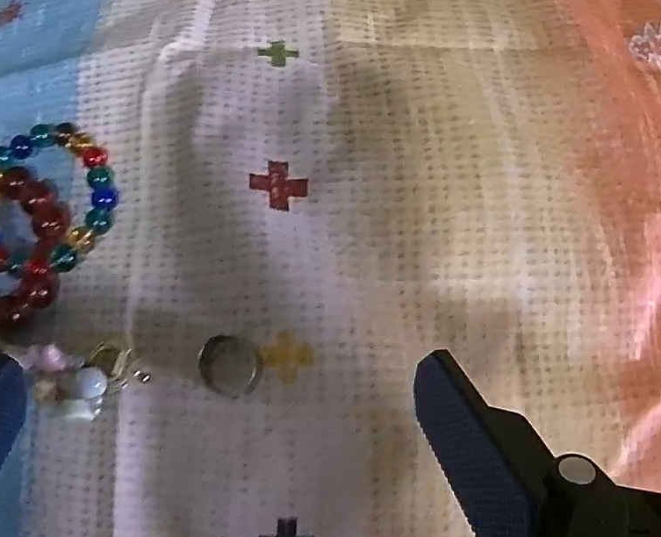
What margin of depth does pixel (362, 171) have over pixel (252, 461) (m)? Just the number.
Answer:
0.030
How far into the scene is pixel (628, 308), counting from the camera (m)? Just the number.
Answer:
0.174
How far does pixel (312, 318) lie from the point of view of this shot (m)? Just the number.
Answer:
0.168
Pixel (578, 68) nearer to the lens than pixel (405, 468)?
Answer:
no
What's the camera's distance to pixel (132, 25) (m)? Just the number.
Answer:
0.208
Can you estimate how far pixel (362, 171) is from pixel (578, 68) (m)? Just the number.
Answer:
0.111
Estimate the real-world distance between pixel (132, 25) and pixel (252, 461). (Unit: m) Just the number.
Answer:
0.185
